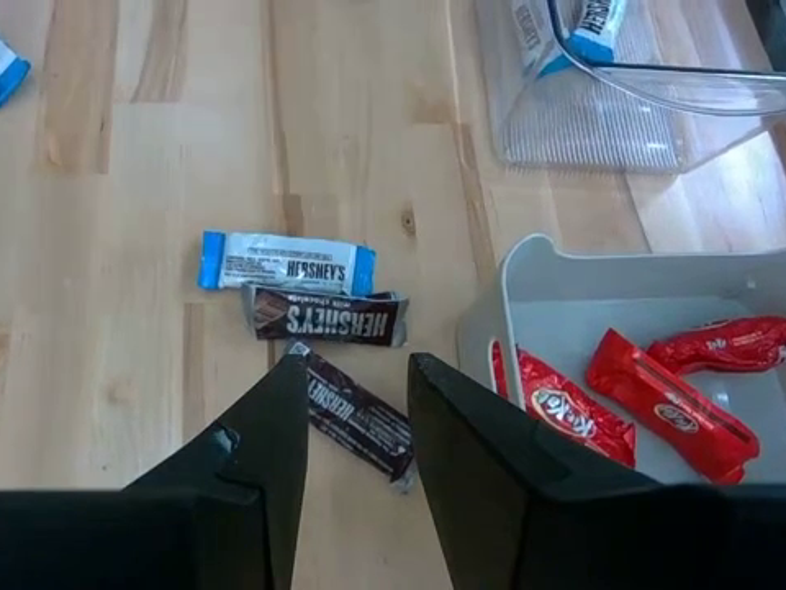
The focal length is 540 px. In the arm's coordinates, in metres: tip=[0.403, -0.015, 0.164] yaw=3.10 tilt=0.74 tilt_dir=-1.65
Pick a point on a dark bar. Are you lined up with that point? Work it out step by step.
Dark bar: at (352, 417)
Spot straight below the gripper: (329, 456)
Error right in the image ≈ 0.011 m
Error up in the image ≈ 0.017 m
Image right, in the arm's axes = (cos(yaw), sin(yaw)) = (cos(3.10), sin(3.10)) = (-0.999, 0.042)
Image up, in the arm's axes = (-sin(yaw), cos(yaw)) = (-0.042, -0.999)
Move = error right × image right + error up × image up = 0.011 × (-0.999, 0.042) + 0.017 × (-0.042, -0.999) = (-0.012, -0.017) m
Target = tip + move = (0.403, -0.015) + (-0.012, -0.017) = (0.391, -0.032) m
Length of the move = √((-0.012)² + (-0.017)²) = 0.021 m
Lined up (within 0.02 m)? 0.021 ≥ 0.02, so no
